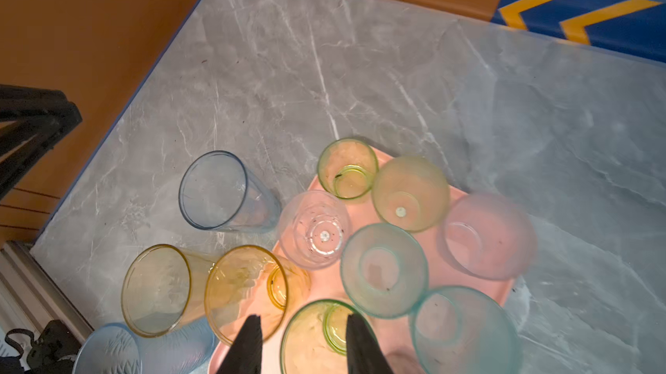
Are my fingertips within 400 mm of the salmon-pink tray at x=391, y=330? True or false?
true
